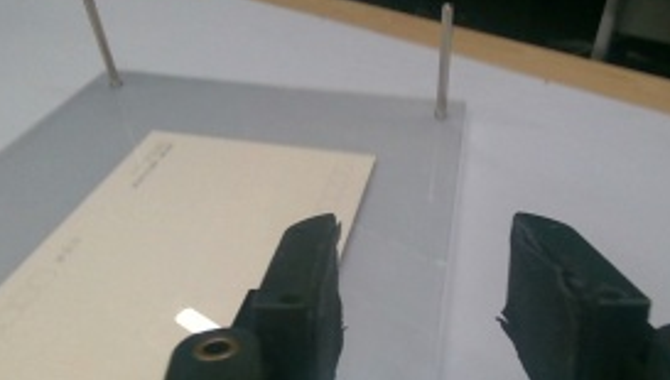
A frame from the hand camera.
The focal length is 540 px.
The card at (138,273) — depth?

9.2 inches.

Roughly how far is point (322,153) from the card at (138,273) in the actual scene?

4.7 inches.

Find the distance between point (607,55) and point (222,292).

64.5 inches.

